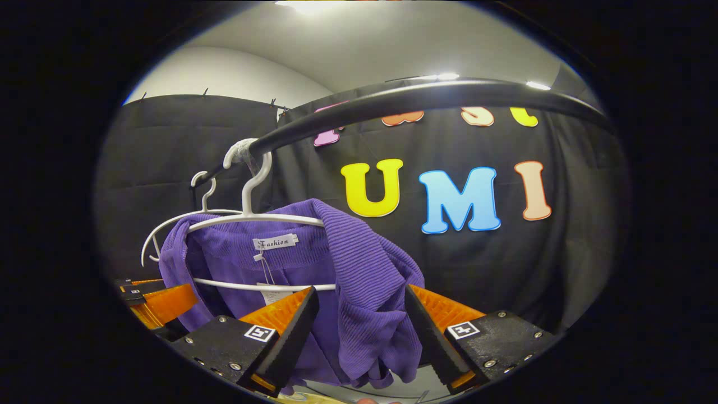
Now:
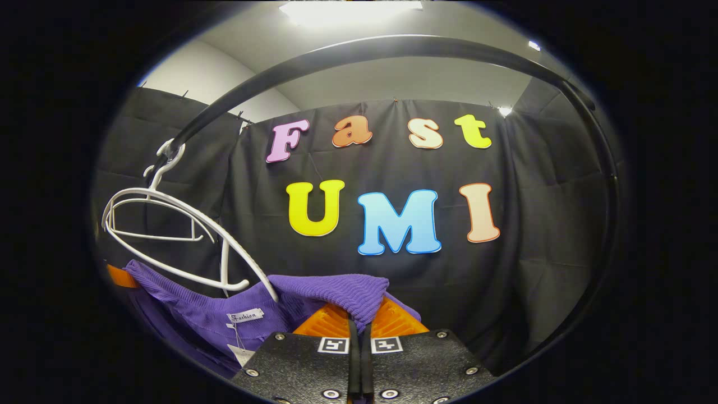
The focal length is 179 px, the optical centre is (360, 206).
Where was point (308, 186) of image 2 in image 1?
[364, 167]
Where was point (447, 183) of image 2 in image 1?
[502, 160]
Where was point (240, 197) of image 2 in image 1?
[291, 183]
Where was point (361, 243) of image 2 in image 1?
[425, 221]
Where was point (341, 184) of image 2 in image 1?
[399, 163]
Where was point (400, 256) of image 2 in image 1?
[463, 234]
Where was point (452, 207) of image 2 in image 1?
[510, 184]
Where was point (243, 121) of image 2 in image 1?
[278, 108]
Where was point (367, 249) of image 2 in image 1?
[430, 227]
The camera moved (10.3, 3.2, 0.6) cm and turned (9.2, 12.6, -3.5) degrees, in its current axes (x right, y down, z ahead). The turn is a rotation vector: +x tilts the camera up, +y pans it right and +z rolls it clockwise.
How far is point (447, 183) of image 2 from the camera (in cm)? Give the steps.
In image 1: (502, 160)
Lens distortion: too large to triangulate
Estimated depth ≈ 71.2 cm
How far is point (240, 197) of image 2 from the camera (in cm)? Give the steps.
In image 1: (291, 183)
Lens distortion: too large to triangulate
Estimated depth ≈ 90.1 cm
